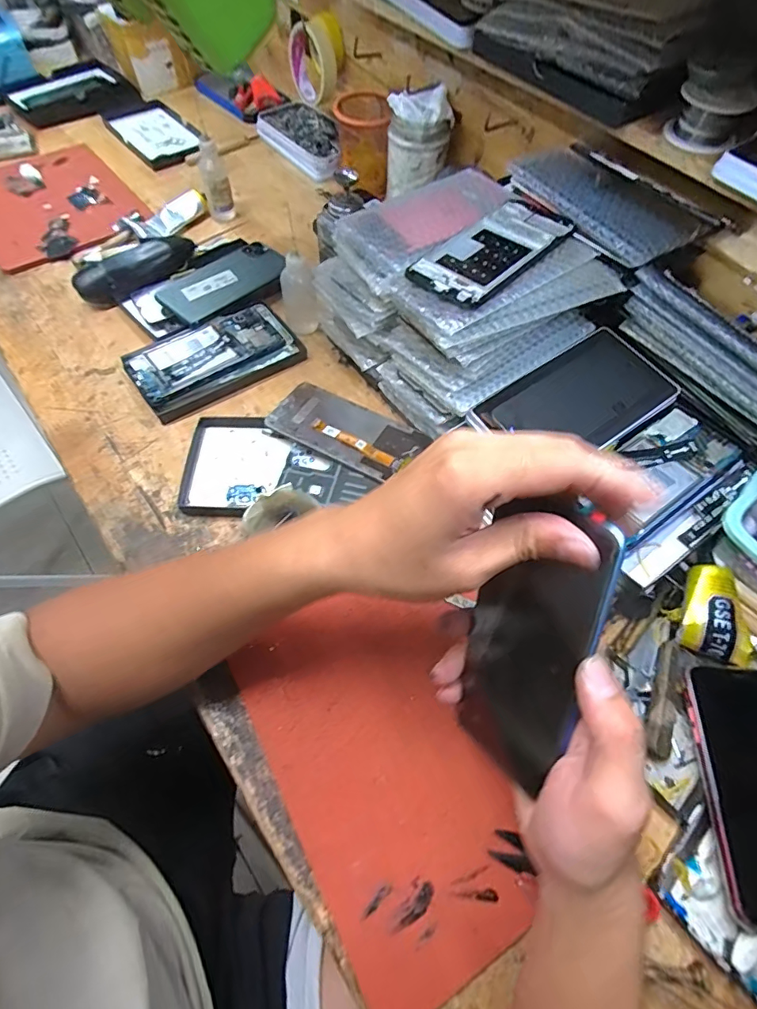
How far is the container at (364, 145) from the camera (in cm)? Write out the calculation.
Edges: (371, 91), (371, 196)
Real size ≈ 14.7 cm
Size in pixels = 196 − 91 = 105 px
Focal length ≈ 470 px
Depth = focal length × real size ÷ size in pixels = 470 × 14.7 ÷ 105 = 65.8 cm
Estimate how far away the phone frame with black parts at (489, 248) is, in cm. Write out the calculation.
Edges: (406, 275), (572, 226)
Real size ≈ 14.7 cm
Size in pixels = √((572 − 406)² + (275 − 226)²) = 173 px
Depth = focal length × real size ÷ size in pixels = 470 × 14.7 ÷ 173 = 39.9 cm
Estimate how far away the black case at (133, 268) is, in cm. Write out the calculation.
Edges: (78, 294), (195, 246)
Real size ≈ 15.3 cm
Size in pixels = √((195 − 78)² + (294 − 246)²) = 126 px
Depth = focal length × real size ÷ size in pixels = 470 × 15.3 ÷ 126 = 57.1 cm
